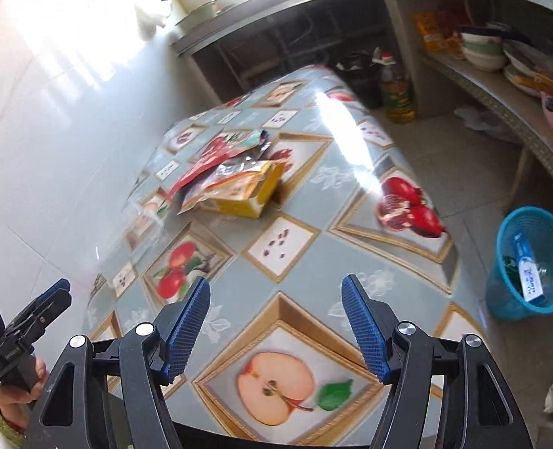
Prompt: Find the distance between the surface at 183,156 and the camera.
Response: 55.9cm

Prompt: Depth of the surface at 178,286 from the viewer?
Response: 29.1cm

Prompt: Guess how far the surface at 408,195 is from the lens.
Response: 22.1cm

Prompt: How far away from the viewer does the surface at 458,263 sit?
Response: 17.1cm

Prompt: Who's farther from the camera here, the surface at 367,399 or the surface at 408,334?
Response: the surface at 367,399

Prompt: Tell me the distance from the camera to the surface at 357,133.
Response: 31.0cm

